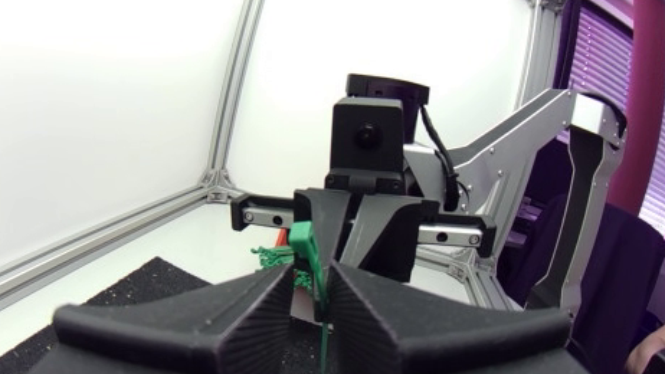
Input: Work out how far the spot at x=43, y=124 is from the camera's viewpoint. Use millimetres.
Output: Approx. 309 millimetres.
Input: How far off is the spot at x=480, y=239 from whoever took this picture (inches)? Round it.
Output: Approx. 7 inches.
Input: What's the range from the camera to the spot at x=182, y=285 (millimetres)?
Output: Approx. 437 millimetres.
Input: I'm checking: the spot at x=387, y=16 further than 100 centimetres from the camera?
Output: No.
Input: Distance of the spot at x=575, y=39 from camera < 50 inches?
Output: No.
